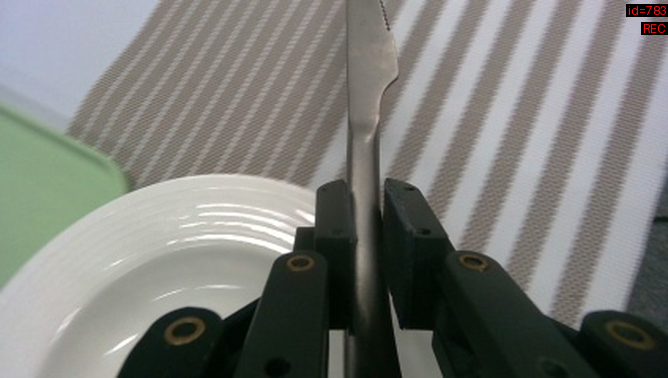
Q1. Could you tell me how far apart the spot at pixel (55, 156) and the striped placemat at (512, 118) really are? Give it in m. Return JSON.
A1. {"value_m": 0.259}

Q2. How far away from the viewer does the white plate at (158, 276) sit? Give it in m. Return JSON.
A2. {"value_m": 0.153}

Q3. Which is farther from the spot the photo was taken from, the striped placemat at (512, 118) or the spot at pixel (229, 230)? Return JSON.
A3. {"value": "striped placemat at (512, 118)"}

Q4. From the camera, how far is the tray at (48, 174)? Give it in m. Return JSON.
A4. {"value_m": 0.199}

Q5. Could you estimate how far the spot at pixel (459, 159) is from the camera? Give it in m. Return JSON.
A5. {"value_m": 0.172}

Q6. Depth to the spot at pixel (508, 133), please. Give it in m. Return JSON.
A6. {"value_m": 0.174}

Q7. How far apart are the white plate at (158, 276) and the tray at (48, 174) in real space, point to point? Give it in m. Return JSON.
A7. {"value_m": 0.111}

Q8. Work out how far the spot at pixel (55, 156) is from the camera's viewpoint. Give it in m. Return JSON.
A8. {"value_m": 0.201}

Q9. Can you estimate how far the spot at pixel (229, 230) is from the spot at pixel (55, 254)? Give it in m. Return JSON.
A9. {"value_m": 0.077}

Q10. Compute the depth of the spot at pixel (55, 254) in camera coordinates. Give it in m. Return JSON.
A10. {"value_m": 0.148}

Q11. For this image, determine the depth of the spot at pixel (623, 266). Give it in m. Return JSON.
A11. {"value_m": 0.152}

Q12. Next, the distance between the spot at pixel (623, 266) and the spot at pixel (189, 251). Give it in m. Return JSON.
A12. {"value_m": 0.193}

